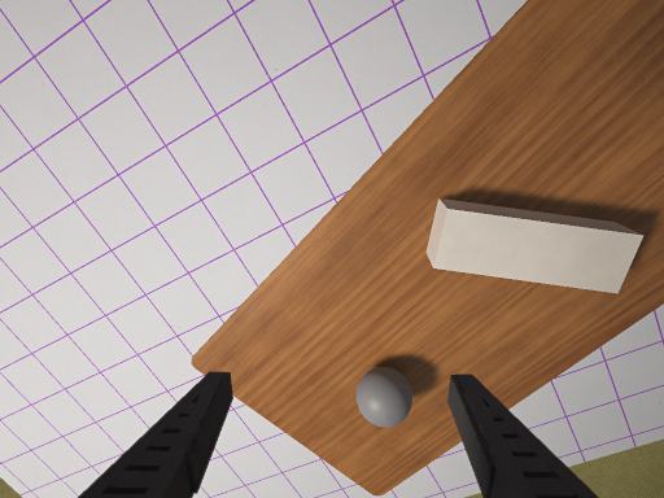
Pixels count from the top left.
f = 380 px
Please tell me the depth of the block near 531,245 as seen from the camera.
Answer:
about 0.313 metres
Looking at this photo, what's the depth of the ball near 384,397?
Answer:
about 0.361 metres
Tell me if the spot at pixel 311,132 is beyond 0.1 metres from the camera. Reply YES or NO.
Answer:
YES
